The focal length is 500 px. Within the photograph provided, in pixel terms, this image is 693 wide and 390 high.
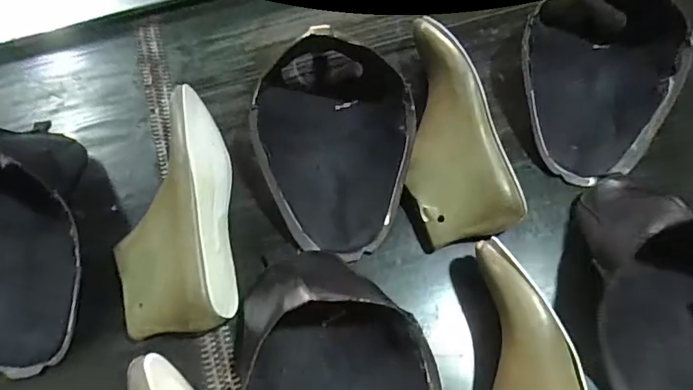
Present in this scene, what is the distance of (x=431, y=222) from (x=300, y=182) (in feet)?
0.54

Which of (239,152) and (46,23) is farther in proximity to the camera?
(46,23)

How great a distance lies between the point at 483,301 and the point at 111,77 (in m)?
0.58

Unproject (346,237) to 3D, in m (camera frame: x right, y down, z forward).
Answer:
(0.000, 0.051, 0.598)

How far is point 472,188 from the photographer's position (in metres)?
0.57

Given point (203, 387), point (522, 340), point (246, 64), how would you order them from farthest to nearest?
1. point (246, 64)
2. point (203, 387)
3. point (522, 340)

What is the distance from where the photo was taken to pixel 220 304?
530 mm

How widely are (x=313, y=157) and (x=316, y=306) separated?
187 millimetres

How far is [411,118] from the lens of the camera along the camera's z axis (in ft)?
1.91

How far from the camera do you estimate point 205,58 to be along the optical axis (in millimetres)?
720

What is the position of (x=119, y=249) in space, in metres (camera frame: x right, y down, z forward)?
(-0.263, 0.063, 0.581)

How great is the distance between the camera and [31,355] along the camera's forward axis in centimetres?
57.6

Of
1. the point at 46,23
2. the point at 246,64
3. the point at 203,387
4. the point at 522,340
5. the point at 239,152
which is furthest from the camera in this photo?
the point at 46,23

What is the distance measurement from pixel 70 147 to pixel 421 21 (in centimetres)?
45.5

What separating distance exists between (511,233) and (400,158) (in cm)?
16.7

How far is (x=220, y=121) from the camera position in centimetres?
66.3

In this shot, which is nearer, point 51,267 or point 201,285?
point 201,285

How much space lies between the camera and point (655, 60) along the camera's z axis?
2.003 feet

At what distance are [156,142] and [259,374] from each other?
13.07 inches

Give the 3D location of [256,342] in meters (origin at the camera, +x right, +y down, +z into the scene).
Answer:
(-0.084, 0.138, 0.469)

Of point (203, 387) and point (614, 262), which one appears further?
point (203, 387)

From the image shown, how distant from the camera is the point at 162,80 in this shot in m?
0.70

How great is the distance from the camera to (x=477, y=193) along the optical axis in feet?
1.86
